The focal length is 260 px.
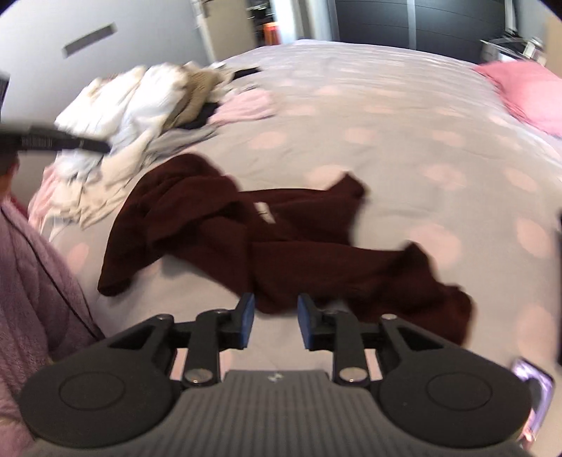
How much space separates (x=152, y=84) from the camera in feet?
1.618

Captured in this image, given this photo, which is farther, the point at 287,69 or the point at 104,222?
the point at 287,69

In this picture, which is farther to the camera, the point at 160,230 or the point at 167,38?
the point at 167,38

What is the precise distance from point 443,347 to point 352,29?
2687 millimetres

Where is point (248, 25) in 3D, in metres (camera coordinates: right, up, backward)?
(-0.310, 2.225, -2.101)

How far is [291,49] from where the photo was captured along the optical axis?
1203 millimetres

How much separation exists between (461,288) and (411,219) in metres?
0.110

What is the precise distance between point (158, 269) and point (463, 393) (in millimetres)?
347

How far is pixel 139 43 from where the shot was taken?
53.55 inches

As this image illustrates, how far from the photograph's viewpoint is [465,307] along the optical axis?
0.201 m

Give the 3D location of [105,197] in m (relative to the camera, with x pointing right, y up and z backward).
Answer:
(-0.357, 0.081, -0.456)

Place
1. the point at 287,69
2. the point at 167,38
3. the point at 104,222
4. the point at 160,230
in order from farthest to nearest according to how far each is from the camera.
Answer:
the point at 167,38 → the point at 287,69 → the point at 104,222 → the point at 160,230

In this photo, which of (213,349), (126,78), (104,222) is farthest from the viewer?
(126,78)

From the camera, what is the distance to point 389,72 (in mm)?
725

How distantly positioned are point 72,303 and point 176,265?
0.184 metres

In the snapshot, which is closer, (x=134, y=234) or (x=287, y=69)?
(x=134, y=234)

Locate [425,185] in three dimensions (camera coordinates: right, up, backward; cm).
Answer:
(21.8, 7.4, -33.9)

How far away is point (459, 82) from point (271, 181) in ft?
2.806

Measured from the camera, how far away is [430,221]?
0.970 ft

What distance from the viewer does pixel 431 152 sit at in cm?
39.1

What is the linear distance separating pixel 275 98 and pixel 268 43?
3.682m

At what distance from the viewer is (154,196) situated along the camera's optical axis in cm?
29.7

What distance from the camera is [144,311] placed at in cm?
28.7
